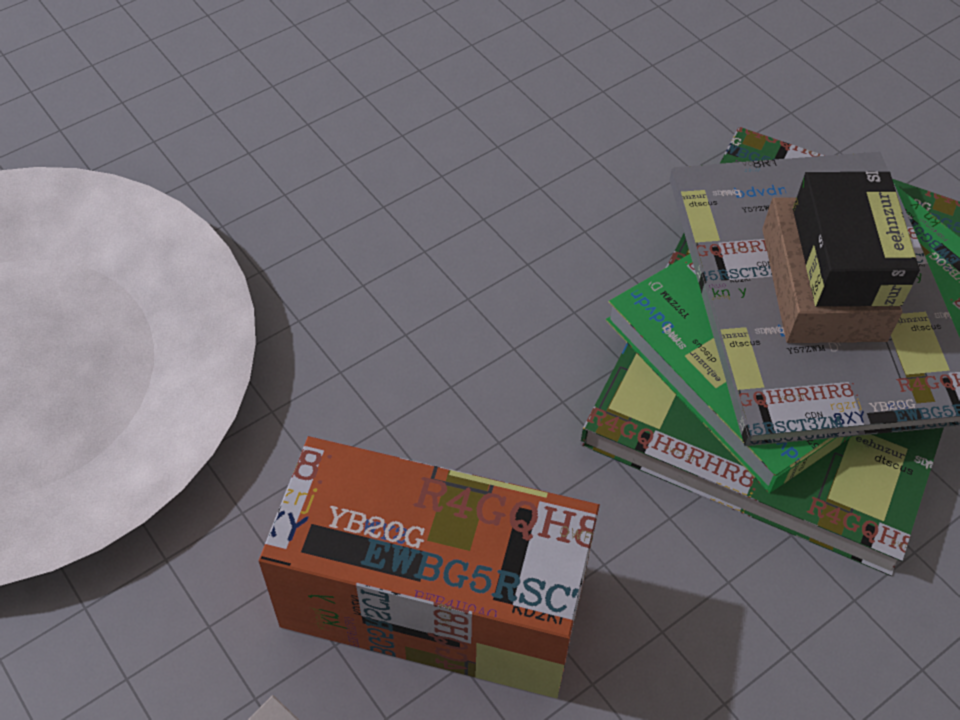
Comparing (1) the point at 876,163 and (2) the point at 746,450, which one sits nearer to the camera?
(2) the point at 746,450

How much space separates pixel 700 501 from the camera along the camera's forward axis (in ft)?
1.923

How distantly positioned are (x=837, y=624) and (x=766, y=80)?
1.202ft

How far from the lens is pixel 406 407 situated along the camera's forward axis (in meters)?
0.615

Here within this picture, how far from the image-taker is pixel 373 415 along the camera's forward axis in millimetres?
612

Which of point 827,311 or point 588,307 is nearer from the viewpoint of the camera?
point 827,311

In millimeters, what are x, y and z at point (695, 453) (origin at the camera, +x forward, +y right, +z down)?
(582, 105, 46)

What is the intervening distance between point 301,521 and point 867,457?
0.278 m

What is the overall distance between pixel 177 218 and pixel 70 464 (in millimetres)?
153

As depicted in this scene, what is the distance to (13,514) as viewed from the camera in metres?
0.567

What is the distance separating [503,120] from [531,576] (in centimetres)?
34.5

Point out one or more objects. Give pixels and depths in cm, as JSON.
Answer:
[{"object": "book", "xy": [808, 373], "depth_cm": 57.7}]

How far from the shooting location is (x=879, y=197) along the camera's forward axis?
570mm

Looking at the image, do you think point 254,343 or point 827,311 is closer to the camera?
point 827,311

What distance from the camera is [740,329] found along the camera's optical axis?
1.942ft

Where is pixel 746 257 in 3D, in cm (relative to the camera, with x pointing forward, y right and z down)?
(61.8, 13.9, -5.3)

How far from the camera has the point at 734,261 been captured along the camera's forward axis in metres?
0.617

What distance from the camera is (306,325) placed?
25.34 inches
